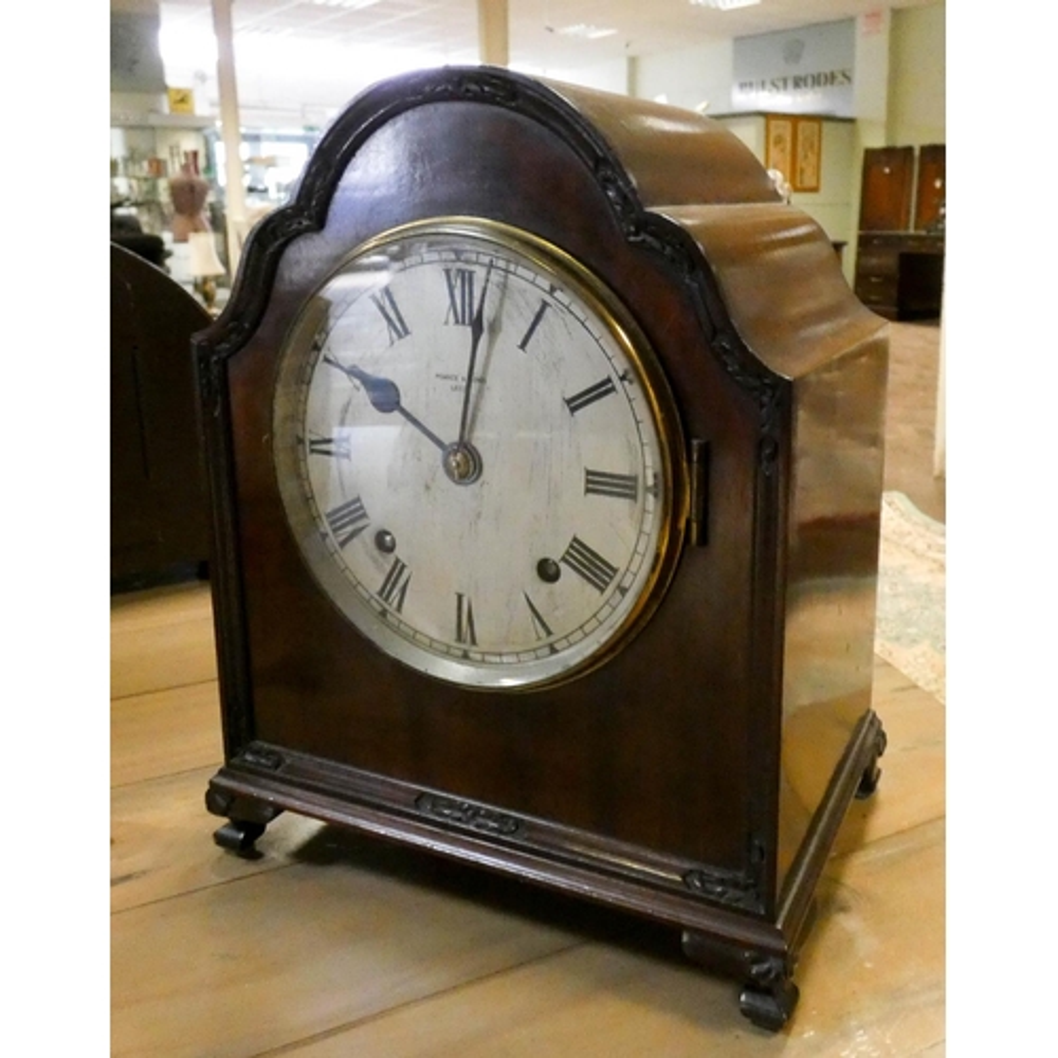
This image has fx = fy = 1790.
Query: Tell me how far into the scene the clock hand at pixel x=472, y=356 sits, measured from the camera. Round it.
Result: The range from the camera to the clock hand at pixel x=472, y=356 is 24 inches.
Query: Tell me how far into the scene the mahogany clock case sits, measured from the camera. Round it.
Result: The range from the camera to the mahogany clock case is 23 inches.
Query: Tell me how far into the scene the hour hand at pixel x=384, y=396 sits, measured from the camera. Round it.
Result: The range from the camera to the hour hand at pixel x=384, y=396 is 25 inches.
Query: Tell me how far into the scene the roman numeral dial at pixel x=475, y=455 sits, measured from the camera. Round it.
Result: The range from the camera to the roman numeral dial at pixel x=475, y=455 is 25 inches.
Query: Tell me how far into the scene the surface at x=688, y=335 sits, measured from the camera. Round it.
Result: The range from the camera to the surface at x=688, y=335 is 23 inches.
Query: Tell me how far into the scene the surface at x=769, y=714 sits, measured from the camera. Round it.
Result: The range from the camera to the surface at x=769, y=714 is 23 inches.
